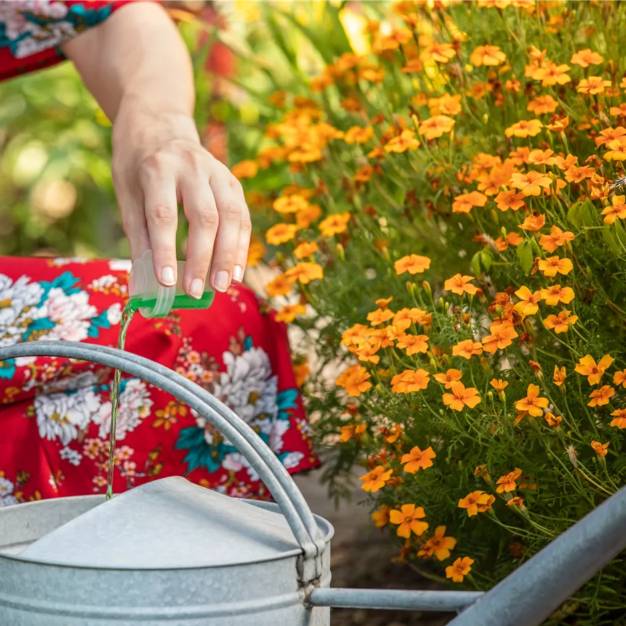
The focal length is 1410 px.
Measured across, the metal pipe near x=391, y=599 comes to 1.2 centimeters.
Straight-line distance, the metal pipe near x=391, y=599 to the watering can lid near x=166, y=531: 15.2 centimeters.
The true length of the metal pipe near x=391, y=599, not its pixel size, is 10.6 centimeters.
